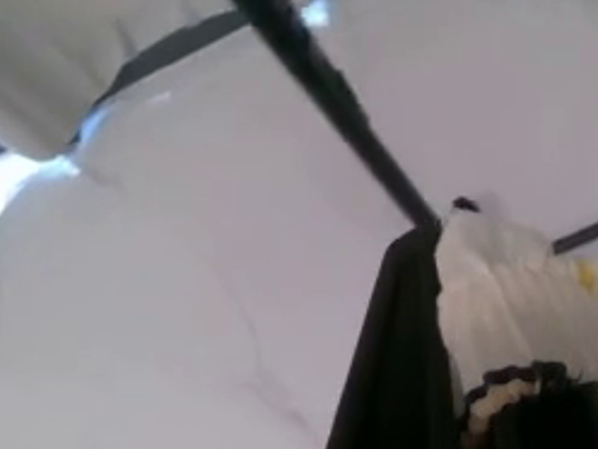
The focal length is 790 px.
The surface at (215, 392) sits 119 cm from the camera.
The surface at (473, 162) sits 116 cm from the camera.
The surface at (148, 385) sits 126 cm from the camera.
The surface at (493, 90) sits 121 cm from the camera.
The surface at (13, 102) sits 155 cm from the camera.
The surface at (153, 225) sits 142 cm from the camera.
